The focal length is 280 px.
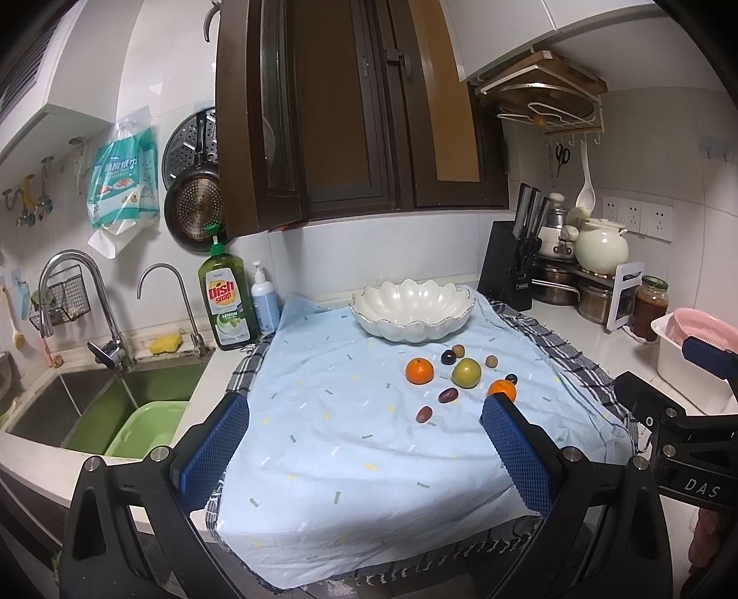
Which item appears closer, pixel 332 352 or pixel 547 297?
pixel 332 352

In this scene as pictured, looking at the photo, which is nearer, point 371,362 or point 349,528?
point 349,528

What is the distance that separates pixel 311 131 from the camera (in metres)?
0.707

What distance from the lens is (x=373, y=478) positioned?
0.916ft

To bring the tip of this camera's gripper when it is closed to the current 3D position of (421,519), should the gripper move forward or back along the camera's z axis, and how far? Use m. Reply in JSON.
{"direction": "forward", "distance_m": 0.094}

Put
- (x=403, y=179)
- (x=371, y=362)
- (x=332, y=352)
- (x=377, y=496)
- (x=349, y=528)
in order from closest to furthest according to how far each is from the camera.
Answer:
(x=349, y=528) → (x=377, y=496) → (x=371, y=362) → (x=332, y=352) → (x=403, y=179)

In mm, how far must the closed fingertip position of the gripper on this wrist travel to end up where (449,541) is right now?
213

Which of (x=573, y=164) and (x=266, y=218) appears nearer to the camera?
(x=266, y=218)

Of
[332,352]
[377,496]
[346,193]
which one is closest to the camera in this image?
[377,496]

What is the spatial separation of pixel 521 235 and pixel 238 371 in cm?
69.5

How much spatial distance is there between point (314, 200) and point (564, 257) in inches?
28.90

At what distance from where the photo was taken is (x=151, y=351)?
617 millimetres

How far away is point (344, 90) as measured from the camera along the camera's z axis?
2.206 ft

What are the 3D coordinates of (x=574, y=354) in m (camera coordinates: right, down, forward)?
(0.413, 0.081, 0.445)

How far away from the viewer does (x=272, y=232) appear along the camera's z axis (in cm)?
65.5

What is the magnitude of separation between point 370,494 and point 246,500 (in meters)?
0.142

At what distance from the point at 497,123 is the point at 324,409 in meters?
0.972

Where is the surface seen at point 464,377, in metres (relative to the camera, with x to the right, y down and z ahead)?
(0.150, 0.098, 0.406)

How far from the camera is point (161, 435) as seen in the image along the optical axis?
1.903 ft

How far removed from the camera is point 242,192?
370 millimetres

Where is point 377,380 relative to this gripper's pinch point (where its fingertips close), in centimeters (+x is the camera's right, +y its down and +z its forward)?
(2.0, 7.8, 33.4)

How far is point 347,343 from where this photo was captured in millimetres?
597

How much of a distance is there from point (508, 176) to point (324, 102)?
63.7cm

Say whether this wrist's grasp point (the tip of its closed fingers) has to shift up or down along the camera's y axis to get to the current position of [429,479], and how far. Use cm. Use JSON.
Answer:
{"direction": "down", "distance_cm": 14.9}

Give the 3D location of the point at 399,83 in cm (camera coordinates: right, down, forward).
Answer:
(9.9, -66.9, 62.2)

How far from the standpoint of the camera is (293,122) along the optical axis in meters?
0.666

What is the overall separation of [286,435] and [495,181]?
2.985 feet
